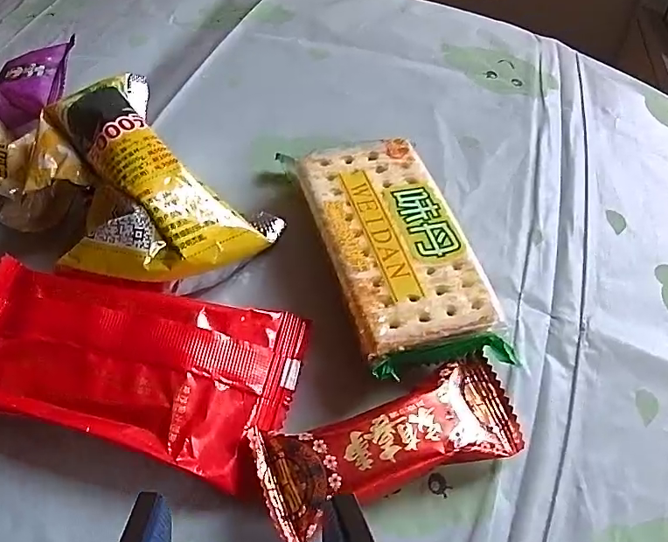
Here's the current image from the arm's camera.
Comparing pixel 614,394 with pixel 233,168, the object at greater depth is pixel 233,168.
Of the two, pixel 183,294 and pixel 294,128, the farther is pixel 294,128.
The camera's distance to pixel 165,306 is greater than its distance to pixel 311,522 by 0.03 m.
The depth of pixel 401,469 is 0.14 m.
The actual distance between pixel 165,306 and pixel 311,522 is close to 0.08 m.
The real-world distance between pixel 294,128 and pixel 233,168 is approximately 0.04 m.
